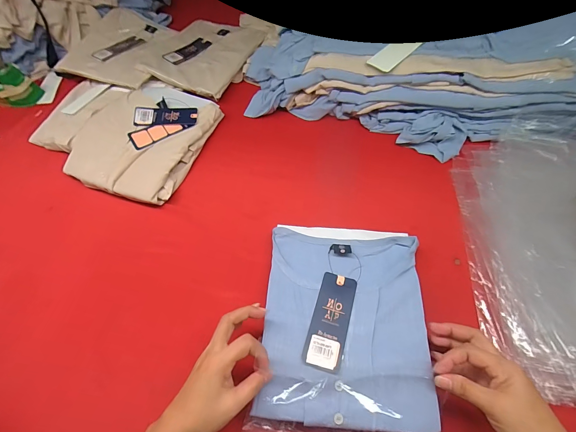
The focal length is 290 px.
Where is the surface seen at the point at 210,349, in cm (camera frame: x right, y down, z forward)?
(-8.7, 14.8, 32.1)

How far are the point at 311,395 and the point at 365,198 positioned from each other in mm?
337

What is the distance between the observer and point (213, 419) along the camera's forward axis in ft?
0.94

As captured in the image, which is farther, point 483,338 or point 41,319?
point 41,319

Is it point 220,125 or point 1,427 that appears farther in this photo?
point 220,125

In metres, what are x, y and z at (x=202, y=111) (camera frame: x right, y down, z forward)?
(-0.176, -0.215, 0.595)

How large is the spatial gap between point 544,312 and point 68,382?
2.141 feet

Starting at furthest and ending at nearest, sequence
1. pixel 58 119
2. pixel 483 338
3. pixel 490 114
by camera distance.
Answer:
pixel 58 119 > pixel 490 114 > pixel 483 338

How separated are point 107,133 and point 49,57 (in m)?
0.36

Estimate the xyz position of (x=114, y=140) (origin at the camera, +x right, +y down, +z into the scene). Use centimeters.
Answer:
(-33.3, -14.4, 55.3)

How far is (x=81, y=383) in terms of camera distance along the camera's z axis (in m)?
0.39

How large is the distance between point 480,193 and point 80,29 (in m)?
0.97

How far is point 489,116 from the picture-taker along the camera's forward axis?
0.53m

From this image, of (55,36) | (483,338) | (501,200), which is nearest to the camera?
(483,338)

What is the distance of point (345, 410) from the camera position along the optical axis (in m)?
0.32

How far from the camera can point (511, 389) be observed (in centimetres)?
27.5

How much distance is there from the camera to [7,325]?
1.385 ft

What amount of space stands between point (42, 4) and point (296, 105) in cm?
62.8

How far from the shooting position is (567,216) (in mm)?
469

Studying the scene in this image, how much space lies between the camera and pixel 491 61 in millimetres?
517

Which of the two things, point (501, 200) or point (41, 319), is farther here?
point (501, 200)

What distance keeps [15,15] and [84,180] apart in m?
0.46

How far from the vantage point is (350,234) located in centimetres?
45.2
